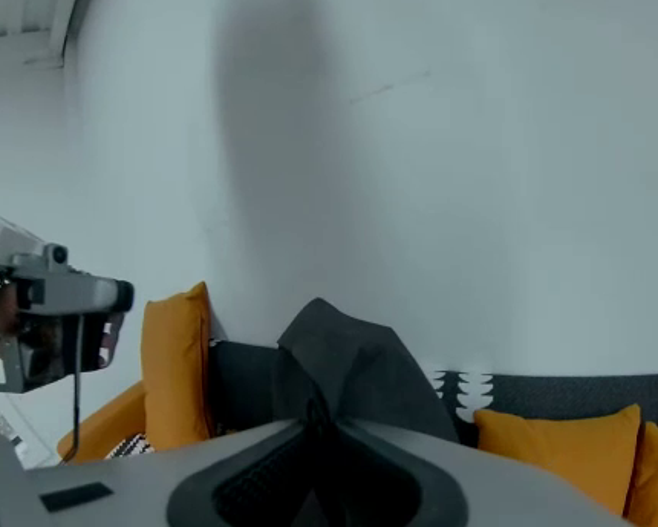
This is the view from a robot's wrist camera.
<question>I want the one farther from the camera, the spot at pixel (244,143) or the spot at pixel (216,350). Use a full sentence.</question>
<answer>Ranking the spot at pixel (244,143) and the spot at pixel (216,350) by depth, the farther comes out as the spot at pixel (216,350).</answer>
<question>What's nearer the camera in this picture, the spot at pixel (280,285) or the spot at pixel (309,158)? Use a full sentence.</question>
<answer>Checking the spot at pixel (280,285) against the spot at pixel (309,158), the one with less depth is the spot at pixel (309,158).</answer>
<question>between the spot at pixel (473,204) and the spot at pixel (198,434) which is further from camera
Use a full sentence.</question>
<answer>Between the spot at pixel (473,204) and the spot at pixel (198,434), the one lying at greater depth is the spot at pixel (198,434).</answer>
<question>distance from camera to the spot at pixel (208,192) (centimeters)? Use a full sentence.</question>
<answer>The camera is separated from the spot at pixel (208,192) by 46.2 centimetres.</answer>
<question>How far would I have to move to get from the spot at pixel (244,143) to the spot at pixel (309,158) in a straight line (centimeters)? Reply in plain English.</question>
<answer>Straight-line distance, the spot at pixel (244,143) to the spot at pixel (309,158): 14.3 centimetres.</answer>
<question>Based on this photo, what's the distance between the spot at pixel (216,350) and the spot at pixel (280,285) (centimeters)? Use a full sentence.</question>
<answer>As the crow flies, the spot at pixel (216,350) to the spot at pixel (280,285) is 31.7 centimetres.</answer>
